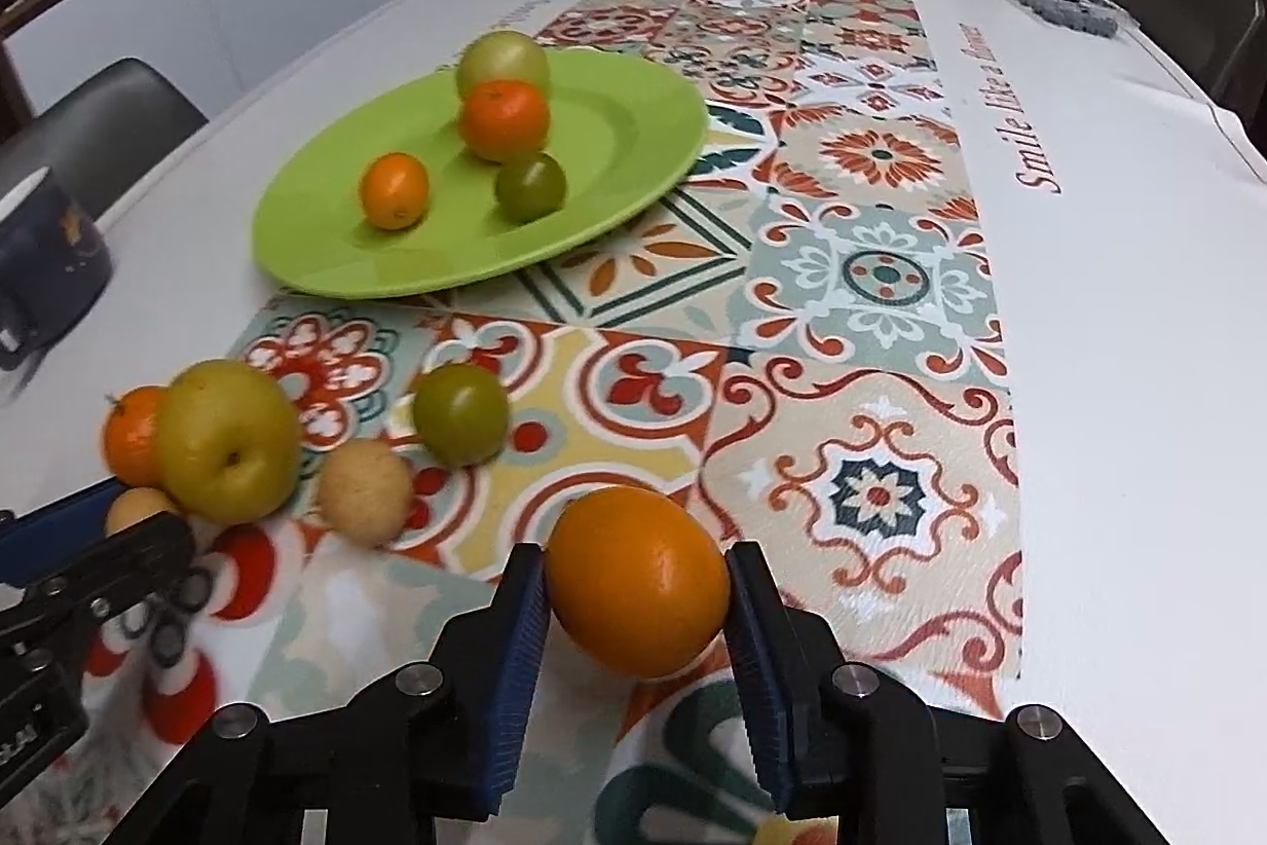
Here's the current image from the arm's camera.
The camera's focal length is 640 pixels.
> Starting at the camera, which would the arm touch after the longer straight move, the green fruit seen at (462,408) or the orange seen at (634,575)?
the green fruit
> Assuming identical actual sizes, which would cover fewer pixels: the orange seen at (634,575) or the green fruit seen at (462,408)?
the green fruit
